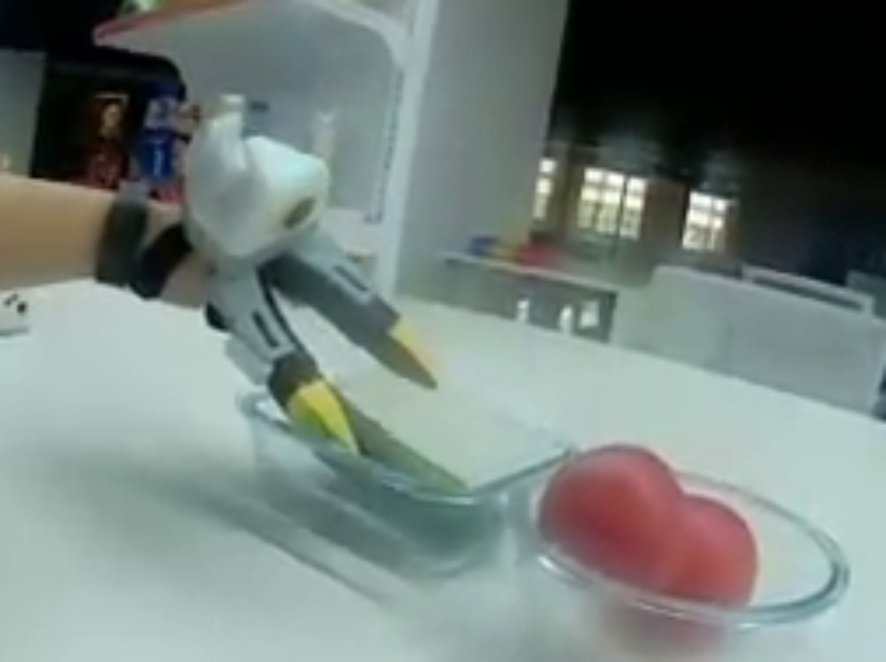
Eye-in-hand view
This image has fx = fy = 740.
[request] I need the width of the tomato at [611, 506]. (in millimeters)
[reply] The width across the tomato at [611, 506] works out to 55 mm.
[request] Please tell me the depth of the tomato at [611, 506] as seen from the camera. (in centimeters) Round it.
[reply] The camera is separated from the tomato at [611, 506] by 30 cm.
